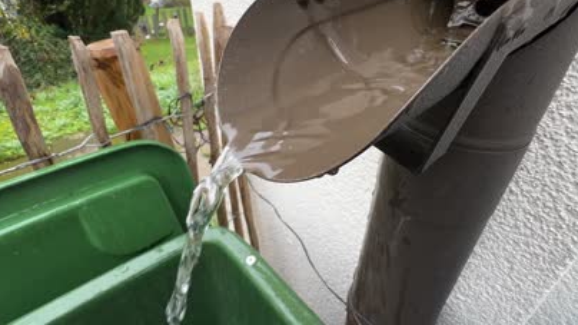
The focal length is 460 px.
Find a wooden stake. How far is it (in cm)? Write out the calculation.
Location: (211, 98)
Edge pixels: (199, 12), (225, 226)
Apparent size = sqrt((225 - 199)^2 + (226 - 12)^2) = 216 px
Physical size: about 60.0 cm
Depth = focal length * physical size / apparent size = 460 * 60.0 / 216 = 127.8 cm
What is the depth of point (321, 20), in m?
0.587
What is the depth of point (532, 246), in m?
0.765
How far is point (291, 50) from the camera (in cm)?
57.9
